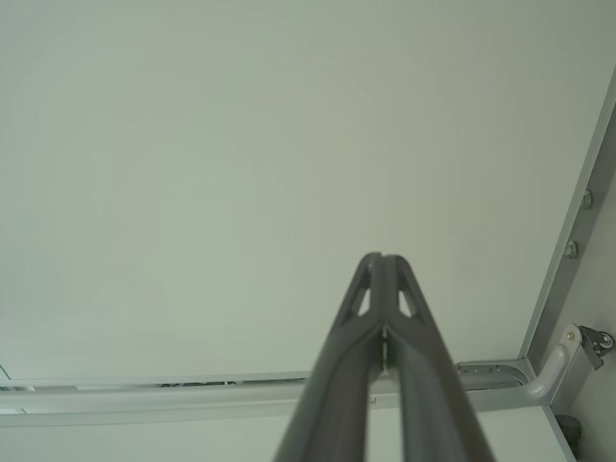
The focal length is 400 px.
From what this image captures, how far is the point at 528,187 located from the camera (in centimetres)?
62.9

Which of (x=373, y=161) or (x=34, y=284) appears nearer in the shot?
(x=373, y=161)

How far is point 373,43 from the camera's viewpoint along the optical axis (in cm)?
53.6

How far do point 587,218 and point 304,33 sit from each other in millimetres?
624

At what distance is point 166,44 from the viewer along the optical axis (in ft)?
1.815

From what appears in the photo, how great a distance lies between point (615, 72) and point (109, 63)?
72.1 centimetres

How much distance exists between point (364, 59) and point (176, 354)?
0.689 meters

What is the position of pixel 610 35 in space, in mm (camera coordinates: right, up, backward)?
(428, 280, -494)

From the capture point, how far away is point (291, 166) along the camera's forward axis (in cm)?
63.7

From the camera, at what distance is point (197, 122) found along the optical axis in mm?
606

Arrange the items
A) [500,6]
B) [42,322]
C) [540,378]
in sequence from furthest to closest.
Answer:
[42,322]
[540,378]
[500,6]

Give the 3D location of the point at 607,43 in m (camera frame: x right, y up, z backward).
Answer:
(0.427, 0.271, -0.499)

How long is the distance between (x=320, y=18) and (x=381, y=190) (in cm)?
27.2

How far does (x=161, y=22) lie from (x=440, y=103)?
0.394 metres

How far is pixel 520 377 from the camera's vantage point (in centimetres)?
83.1

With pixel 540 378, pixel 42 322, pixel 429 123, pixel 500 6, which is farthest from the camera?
pixel 42 322

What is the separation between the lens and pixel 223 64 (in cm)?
56.4

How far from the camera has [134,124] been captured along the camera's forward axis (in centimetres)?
60.9

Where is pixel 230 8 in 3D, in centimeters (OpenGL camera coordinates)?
(-9.9, 28.7, -52.7)

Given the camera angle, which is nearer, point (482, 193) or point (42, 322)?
point (482, 193)

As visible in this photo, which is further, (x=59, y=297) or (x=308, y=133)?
(x=59, y=297)

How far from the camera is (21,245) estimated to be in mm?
723

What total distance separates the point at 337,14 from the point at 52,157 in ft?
1.523
